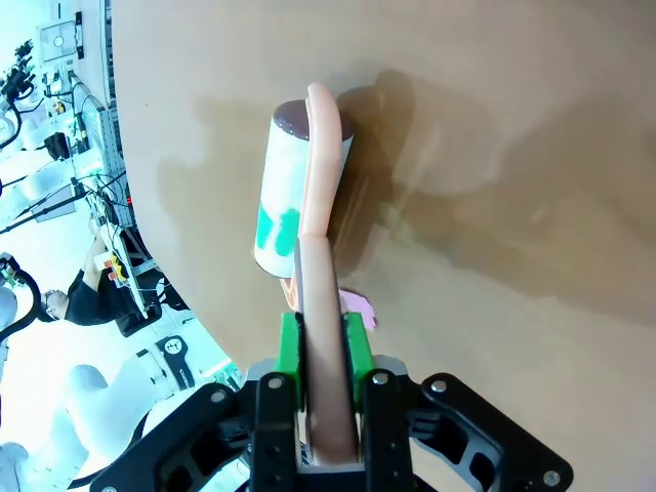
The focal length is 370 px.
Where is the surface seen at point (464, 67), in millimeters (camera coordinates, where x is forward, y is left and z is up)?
(132, -56, 77)

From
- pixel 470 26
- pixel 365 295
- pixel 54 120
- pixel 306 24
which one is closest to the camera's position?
pixel 470 26

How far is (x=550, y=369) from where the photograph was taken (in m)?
0.149

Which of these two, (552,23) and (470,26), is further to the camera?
(470,26)

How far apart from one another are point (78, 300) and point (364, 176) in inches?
97.07

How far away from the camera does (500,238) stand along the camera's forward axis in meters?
0.151

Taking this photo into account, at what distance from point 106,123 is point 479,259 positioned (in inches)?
61.45

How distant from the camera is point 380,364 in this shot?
0.455 ft

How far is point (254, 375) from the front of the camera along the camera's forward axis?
0.131m

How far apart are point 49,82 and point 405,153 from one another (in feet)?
12.164

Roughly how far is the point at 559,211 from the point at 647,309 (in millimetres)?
55

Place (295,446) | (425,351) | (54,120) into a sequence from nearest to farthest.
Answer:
(295,446) → (425,351) → (54,120)

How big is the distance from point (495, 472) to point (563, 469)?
0.020 metres

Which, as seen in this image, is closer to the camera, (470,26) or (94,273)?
(470,26)

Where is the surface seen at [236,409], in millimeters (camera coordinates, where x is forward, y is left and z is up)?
(113, 31, -51)

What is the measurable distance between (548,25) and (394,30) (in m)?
0.072

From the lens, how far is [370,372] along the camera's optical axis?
12.5 cm

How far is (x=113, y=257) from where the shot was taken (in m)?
1.661

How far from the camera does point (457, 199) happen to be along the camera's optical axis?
160mm

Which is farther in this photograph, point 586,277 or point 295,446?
point 586,277

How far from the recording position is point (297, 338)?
0.487 ft

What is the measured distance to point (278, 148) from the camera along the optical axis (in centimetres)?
18.3

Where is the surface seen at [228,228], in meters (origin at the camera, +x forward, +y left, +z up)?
(0.354, 0.099, 0.026)
